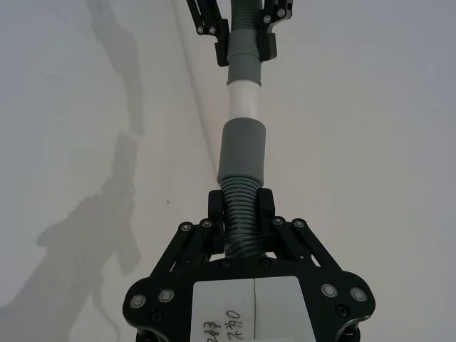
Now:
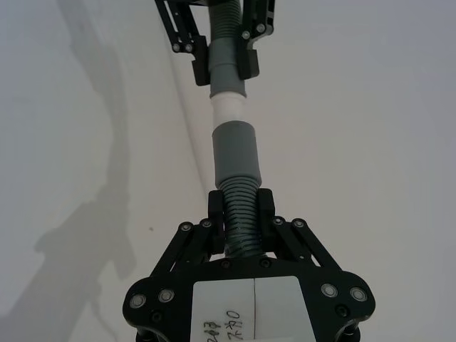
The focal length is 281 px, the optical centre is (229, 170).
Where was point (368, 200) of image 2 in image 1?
[371, 178]
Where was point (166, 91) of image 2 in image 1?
[180, 72]
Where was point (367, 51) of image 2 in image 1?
[375, 32]
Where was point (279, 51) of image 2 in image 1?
[288, 32]
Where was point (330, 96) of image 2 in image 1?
[338, 77]
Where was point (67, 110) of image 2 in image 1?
[95, 89]
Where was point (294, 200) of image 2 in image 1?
[301, 178]
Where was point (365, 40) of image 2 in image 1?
[373, 21]
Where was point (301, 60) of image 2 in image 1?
[310, 42]
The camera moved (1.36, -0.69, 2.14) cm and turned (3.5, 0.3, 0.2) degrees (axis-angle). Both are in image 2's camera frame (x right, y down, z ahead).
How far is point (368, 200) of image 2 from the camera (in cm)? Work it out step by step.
Match in image 1: (371, 178)
Lens distortion: small
With the camera's turn undone = (371, 178) rotated by (-3.5, -0.3, -0.2) degrees = (370, 195)
Disparity in y = 195 − 200 = -5 px, too small to triangulate
Depth ≈ 42.8 cm
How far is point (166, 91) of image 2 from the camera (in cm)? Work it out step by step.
Match in image 1: (180, 72)
Lens distortion: small
With the camera's turn undone = (180, 72) rotated by (-3.5, -0.3, -0.2) degrees = (179, 91)
Disparity in x = 179 − 166 = 13 px
Pixels from centre = 179 − 229 = -50 px
Depth = (focal length × move right − pixels from centre × move ahead) ÷ disparity = (281 × 1.36 − (-50) × 2.14) ÷ 13 = (382.16 − (-107)) ÷ 13 = 489.16 ÷ 13 = 37.6 cm
